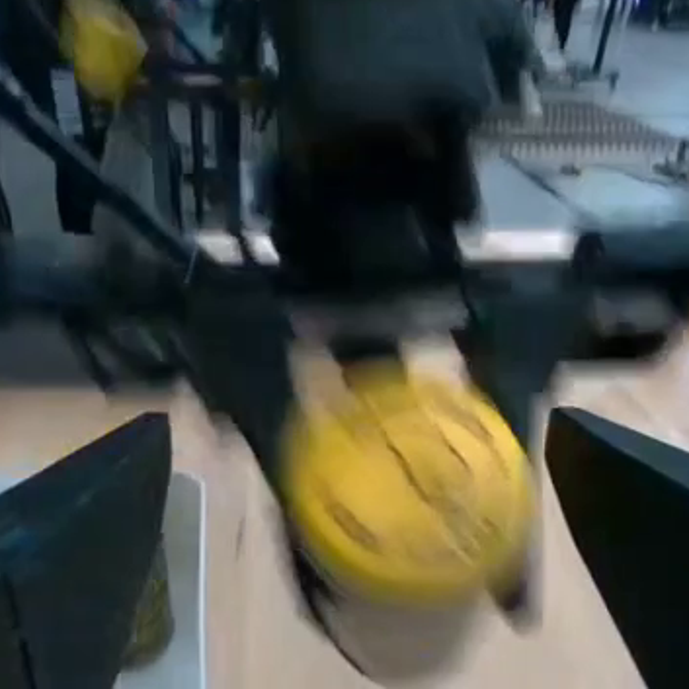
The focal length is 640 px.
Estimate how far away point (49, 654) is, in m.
0.07
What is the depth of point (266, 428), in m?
0.16
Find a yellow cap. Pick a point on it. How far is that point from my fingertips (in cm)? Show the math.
Where the fingertips would meet: pixel (350, 444), depth: about 10.9 cm
Yellow cap: pixel (406, 471), depth: about 12.9 cm
Ahead = object depth - fingertip depth = 12.9 - 10.9 = 2.0 cm
Right of the fingertips: about 1.3 cm
Down from the fingertips: about 0.9 cm
Total distance = sqrt(ahead^2 + right^2 + down^2) = sqrt(2.0^2 + 1.3^2 + 0.9^2) = 2.5 cm
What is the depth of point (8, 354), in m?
0.52
